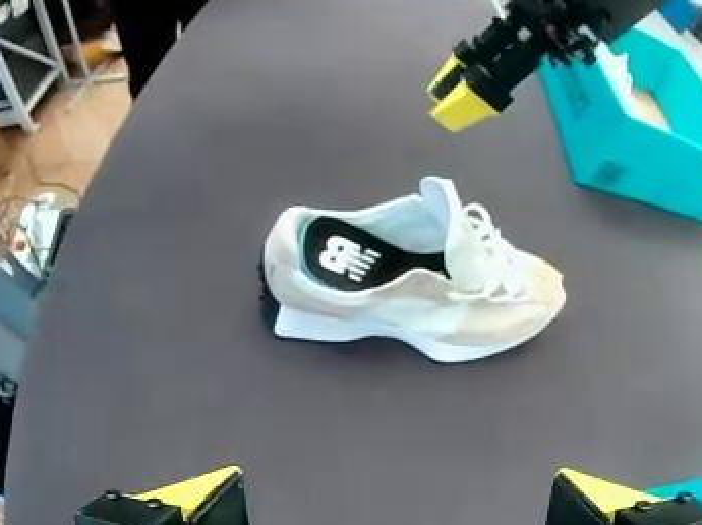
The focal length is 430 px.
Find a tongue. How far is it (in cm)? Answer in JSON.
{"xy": [462, 253], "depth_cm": 30.8}
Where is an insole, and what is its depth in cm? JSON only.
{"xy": [344, 257], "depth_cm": 33.8}
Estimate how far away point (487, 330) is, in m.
0.378
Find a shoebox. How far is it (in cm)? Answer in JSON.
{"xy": [658, 141], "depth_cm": 44.4}
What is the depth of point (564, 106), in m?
0.570
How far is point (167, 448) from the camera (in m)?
0.330
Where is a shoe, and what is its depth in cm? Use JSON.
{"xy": [407, 287], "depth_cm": 31.3}
